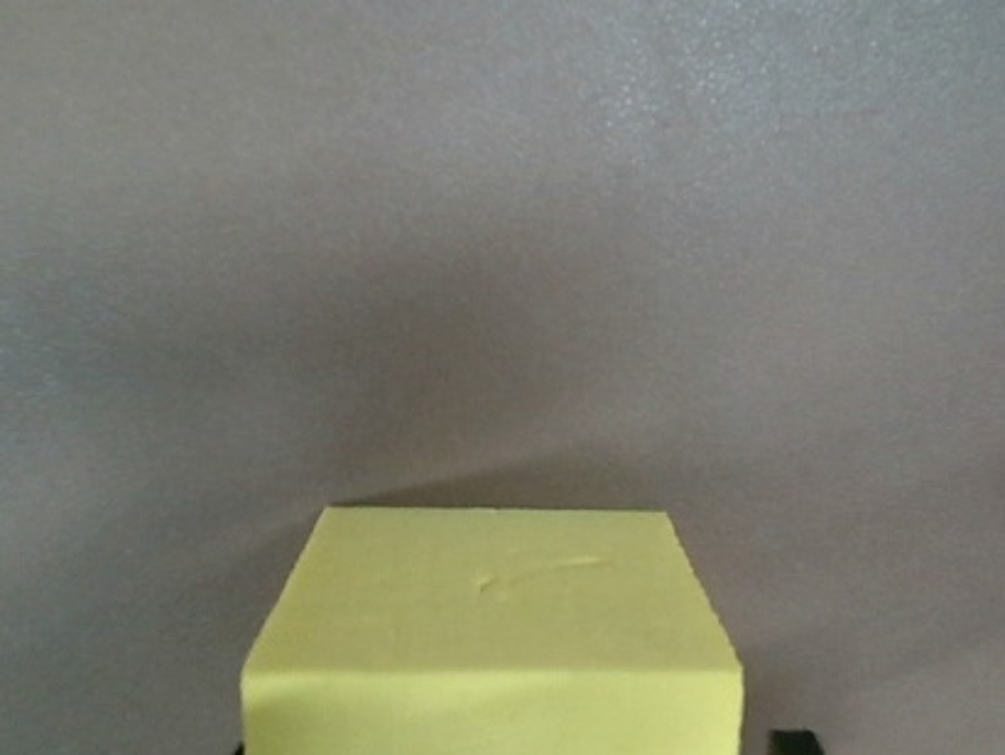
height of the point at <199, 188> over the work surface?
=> 0 in
